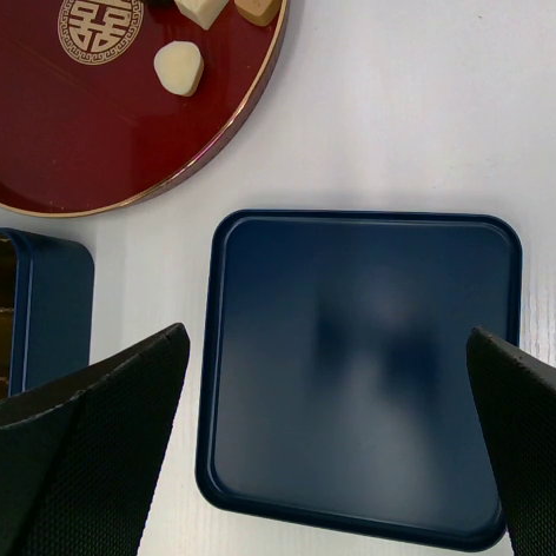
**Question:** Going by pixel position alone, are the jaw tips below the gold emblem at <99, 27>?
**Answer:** Yes.

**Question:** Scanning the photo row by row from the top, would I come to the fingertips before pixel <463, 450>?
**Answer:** Yes.

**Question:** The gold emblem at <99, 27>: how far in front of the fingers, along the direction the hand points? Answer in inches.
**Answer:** Still 10.5 inches.

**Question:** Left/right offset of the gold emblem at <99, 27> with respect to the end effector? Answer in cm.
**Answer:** I'd say 16.7 centimetres to the left.

